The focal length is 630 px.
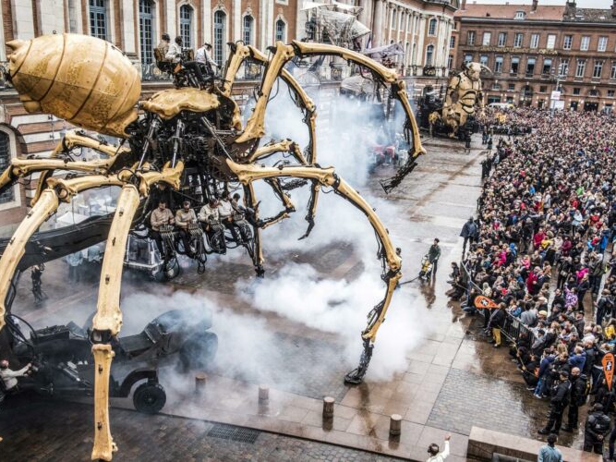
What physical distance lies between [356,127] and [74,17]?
79.6ft

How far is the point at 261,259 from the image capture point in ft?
58.8

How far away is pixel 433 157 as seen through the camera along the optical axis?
50525 millimetres

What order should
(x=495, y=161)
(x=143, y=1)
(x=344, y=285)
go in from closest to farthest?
(x=344, y=285) → (x=143, y=1) → (x=495, y=161)

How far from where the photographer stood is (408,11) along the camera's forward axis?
7140 centimetres

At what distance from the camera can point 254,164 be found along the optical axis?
1329 centimetres

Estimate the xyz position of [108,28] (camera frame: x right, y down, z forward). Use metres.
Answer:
(-8.34, -8.48, 26.67)

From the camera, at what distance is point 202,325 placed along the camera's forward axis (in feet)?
47.8

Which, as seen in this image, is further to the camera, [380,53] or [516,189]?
[380,53]

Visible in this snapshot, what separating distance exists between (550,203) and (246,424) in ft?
70.8

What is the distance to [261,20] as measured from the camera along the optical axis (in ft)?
122

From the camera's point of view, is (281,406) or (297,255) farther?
(297,255)

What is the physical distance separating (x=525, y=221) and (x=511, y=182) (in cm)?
719

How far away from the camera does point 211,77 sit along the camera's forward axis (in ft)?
42.1

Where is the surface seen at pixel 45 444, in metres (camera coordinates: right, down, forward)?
(-4.84, 3.95, 11.79)

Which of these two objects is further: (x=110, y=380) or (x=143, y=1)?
(x=143, y=1)

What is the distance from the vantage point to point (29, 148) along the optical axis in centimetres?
2362

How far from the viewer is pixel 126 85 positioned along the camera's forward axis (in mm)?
10791

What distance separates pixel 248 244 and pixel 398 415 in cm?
493

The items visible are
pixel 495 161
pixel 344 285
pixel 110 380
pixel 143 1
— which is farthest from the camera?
pixel 495 161

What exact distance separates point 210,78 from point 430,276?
39.3ft

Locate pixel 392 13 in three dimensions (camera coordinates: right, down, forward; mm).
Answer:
(8638, -22338, 64664)

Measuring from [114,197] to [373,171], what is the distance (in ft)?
68.8
